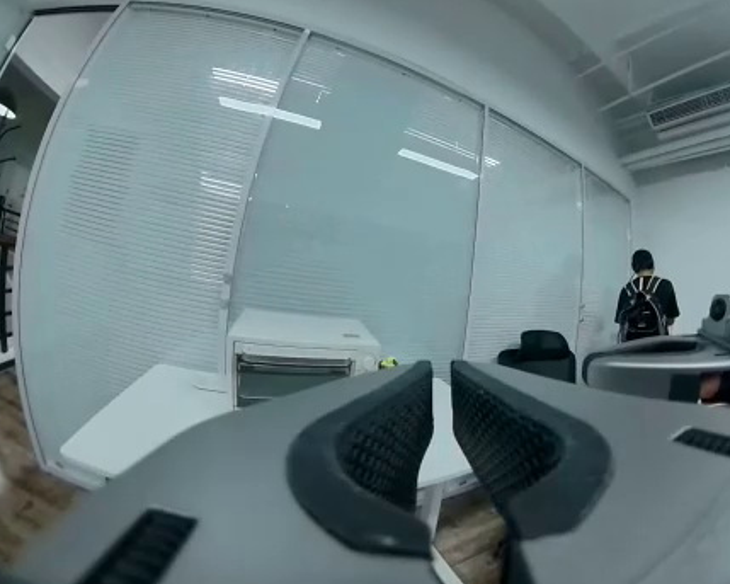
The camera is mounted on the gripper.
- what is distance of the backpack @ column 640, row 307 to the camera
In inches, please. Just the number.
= 41.7
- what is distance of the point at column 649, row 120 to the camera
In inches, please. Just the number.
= 39.6
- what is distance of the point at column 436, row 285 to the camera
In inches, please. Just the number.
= 44.6
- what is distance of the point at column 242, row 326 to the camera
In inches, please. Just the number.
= 30.1
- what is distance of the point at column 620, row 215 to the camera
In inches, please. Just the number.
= 62.5
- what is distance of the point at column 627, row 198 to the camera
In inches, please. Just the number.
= 63.3
